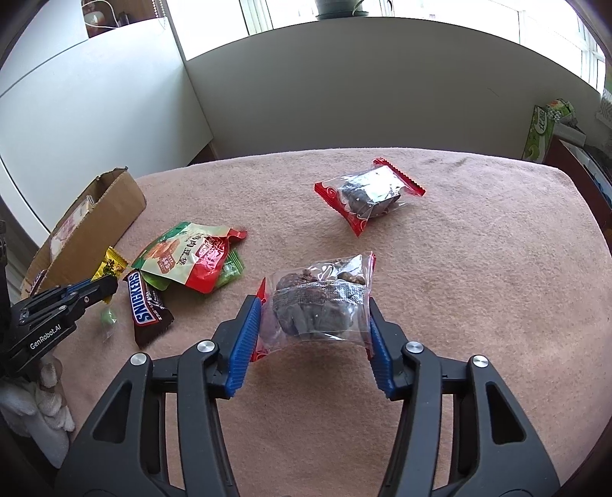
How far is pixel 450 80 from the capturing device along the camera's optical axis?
17.27 inches

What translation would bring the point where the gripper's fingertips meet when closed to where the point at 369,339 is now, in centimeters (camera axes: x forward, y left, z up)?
(-3.8, -2.5, -0.5)

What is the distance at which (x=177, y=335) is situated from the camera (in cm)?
14.2

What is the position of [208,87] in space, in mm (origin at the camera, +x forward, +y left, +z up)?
(589, 318, 494)

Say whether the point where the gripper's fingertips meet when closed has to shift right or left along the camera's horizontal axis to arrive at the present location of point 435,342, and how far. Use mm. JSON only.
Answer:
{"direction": "right", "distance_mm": 71}

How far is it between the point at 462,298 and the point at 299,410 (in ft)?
0.384

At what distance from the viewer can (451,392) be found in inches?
2.37

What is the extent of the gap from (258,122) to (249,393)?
742mm

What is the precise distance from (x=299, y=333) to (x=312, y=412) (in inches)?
1.91

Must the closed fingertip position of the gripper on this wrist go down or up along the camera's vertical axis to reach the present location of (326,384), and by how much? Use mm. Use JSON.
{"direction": "down", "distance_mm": 40}

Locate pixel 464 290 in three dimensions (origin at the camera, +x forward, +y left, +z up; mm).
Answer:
(125, -101, -32)

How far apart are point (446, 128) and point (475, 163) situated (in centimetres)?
48.6

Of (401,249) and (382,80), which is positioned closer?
(401,249)

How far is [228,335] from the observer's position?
0.083 m

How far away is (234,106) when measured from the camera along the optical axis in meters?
0.638

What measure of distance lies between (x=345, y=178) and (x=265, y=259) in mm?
84

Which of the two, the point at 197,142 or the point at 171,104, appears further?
the point at 197,142

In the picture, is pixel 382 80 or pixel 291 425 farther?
pixel 382 80

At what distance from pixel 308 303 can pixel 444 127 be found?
2.317ft

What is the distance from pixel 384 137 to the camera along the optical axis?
0.634 metres

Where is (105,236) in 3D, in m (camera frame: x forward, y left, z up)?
(0.216, 0.255, 0.005)

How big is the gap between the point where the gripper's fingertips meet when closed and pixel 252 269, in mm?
61

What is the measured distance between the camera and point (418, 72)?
0.453 meters

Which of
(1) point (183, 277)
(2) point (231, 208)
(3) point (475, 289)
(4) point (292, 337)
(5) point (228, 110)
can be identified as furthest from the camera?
(5) point (228, 110)

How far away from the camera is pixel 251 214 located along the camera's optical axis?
0.211 m

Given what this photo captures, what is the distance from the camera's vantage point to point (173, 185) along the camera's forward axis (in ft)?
0.946

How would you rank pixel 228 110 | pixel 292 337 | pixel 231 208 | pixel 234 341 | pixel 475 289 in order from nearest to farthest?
pixel 234 341
pixel 292 337
pixel 475 289
pixel 231 208
pixel 228 110
